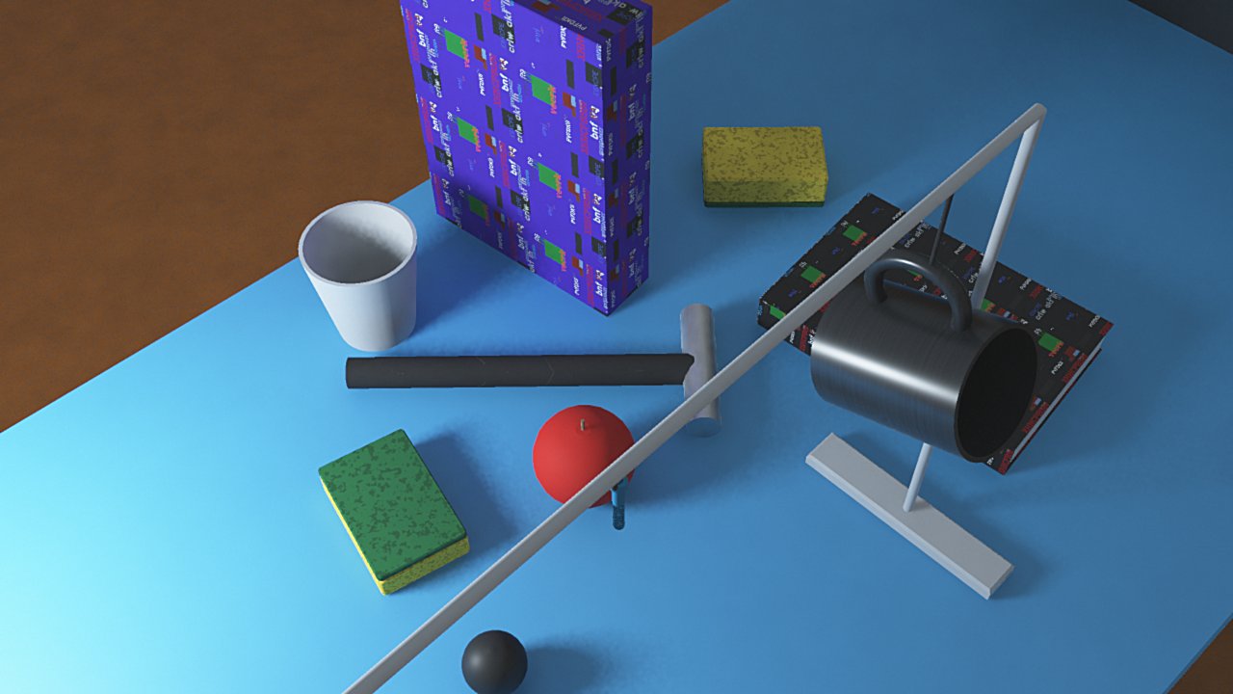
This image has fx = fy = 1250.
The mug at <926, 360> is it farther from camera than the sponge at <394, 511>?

No.

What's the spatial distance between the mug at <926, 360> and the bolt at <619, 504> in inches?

I'd say 8.2 in.

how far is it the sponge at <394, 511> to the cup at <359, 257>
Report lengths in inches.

The distance is about 9.2 in.

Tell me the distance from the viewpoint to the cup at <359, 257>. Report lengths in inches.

Close to 39.5 in.

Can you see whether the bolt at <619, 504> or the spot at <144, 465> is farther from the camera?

Farther: the spot at <144, 465>

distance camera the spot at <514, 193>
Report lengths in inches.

I'd estimate 38.8 in.

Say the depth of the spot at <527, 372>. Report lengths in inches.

The spot at <527, 372> sits about 37.6 in away.

